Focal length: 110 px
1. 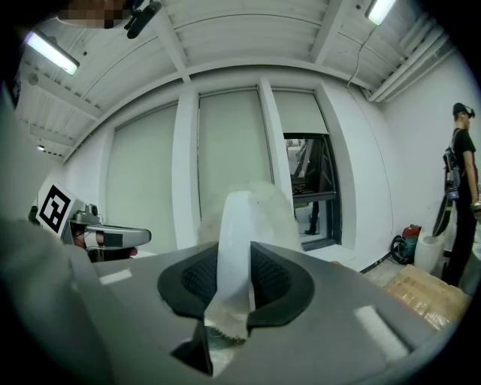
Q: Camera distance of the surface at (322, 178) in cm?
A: 133.8 centimeters
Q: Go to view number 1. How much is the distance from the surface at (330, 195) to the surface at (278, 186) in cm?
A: 80.5 centimeters
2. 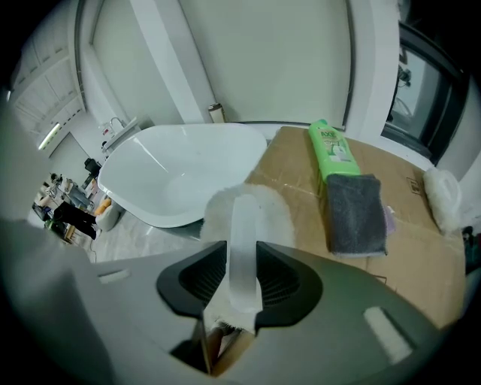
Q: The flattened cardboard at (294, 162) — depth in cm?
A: 24.6 centimeters
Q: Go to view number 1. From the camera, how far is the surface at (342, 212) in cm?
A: 108.8 centimeters
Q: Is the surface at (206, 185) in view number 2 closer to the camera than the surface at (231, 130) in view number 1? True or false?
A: True
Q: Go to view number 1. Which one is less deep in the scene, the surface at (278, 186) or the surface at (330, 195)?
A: The surface at (278, 186)
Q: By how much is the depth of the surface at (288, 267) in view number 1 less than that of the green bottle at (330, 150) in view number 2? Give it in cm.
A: 13.5 centimeters
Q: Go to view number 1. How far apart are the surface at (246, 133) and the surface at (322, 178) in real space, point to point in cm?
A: 114.4 centimeters
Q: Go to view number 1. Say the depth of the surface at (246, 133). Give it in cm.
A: 119.8 centimeters
